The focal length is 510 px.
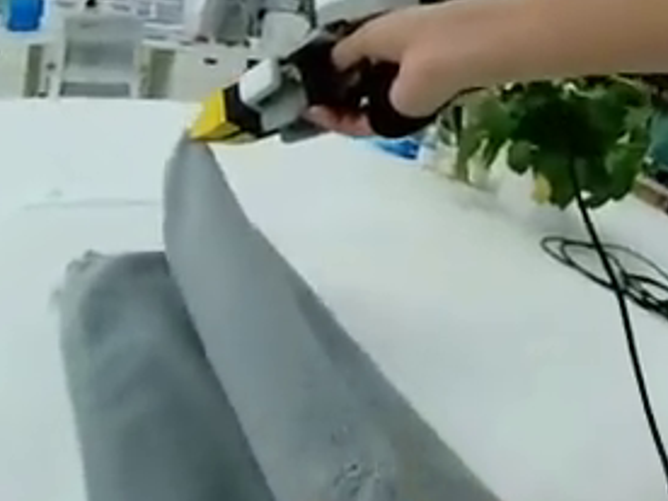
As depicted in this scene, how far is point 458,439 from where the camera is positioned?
12.07 inches

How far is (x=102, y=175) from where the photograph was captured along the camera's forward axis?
1.920 ft

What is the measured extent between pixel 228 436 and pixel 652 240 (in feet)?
3.786

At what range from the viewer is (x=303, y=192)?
2.248ft

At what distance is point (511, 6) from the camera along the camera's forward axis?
0.231 meters

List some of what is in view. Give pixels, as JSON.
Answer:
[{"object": "grey towel", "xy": [265, 373]}]

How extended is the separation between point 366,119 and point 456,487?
0.743ft

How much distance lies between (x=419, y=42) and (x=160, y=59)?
274.5 centimetres

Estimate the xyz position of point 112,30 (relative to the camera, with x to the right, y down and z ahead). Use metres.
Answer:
(-1.223, -1.225, 2.451)

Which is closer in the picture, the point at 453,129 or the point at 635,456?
the point at 635,456

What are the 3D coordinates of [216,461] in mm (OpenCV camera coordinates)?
(-63, 108, 248)

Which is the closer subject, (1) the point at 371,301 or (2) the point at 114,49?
(1) the point at 371,301

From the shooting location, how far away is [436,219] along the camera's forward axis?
28.41 inches

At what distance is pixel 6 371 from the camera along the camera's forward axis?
262mm

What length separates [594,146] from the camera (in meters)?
0.715

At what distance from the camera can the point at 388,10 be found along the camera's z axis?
295 millimetres

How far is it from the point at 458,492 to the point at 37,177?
562 millimetres

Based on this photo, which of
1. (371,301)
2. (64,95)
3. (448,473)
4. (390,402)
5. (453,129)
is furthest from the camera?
(64,95)
